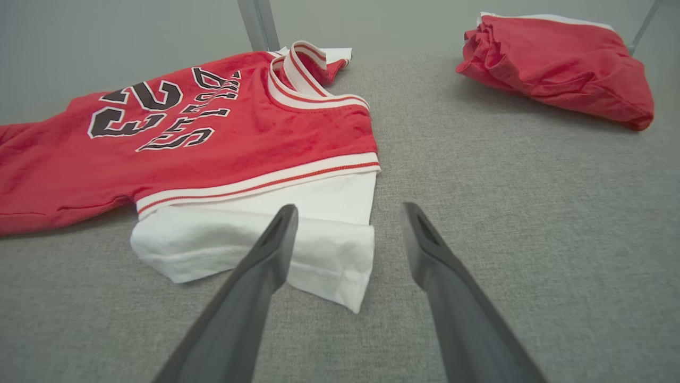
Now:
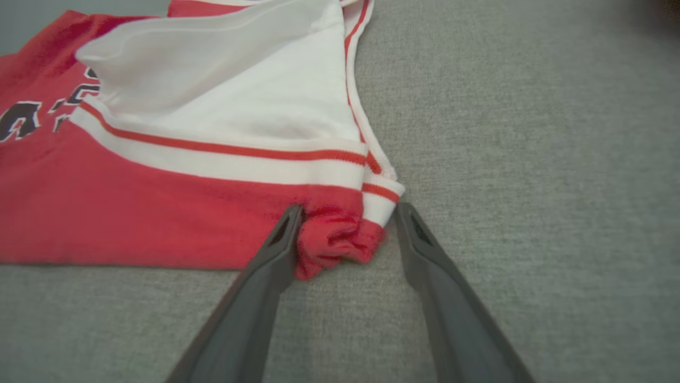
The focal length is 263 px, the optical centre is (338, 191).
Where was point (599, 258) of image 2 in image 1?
[416, 192]
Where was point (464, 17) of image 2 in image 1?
[370, 92]
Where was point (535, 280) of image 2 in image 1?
[387, 202]
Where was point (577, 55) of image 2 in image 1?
[423, 111]
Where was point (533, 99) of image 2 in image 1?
[397, 131]
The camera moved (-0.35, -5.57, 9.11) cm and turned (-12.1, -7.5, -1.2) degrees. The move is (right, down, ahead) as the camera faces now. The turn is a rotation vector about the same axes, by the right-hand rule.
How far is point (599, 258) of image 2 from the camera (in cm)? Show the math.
Same point in image 1: (416, 192)
Lens distortion: too large to triangulate
Estimated depth ≈ 7.8 cm
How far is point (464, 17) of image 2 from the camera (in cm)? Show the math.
Same point in image 1: (370, 92)
Lens distortion: small
With the camera's turn undone = (370, 92) rotated by (12.1, 7.5, 1.2) degrees = (415, 19)
Parallax in x = 415 − 464 = -49 px
Pixels from centre = 415 − 338 = 77 px
Depth = (focal length × move right − pixels from centre × move ahead) ÷ parallax = (263 × (-0.35) − 77 × 9.11) ÷ (-49) = (-92.05 − 701.47) ÷ (-49) = -793.52 ÷ (-49) = 16.2 cm
